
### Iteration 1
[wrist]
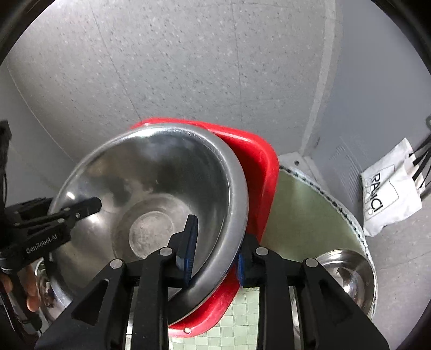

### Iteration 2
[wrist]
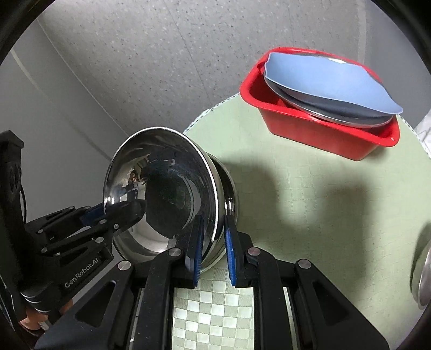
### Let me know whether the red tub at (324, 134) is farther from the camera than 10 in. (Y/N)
N.

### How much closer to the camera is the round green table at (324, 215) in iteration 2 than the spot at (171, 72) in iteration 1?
20.5 in.

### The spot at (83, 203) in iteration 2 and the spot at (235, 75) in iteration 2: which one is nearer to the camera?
The spot at (83, 203) in iteration 2.

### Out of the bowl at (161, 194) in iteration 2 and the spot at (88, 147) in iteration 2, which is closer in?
The bowl at (161, 194) in iteration 2.

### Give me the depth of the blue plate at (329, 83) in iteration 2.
7.0 in.

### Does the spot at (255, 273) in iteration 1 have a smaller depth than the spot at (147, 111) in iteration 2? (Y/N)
Y.

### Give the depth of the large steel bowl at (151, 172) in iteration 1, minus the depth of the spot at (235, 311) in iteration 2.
2.2 in.

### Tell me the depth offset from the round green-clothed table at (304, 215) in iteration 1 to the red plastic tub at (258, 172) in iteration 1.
-1.3 in.

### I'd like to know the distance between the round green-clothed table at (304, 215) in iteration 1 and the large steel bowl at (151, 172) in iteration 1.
8.0 in.

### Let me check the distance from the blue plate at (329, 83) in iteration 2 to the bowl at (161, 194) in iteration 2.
11.3 in.

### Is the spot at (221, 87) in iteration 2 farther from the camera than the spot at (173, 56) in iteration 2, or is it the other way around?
The spot at (221, 87) in iteration 2.

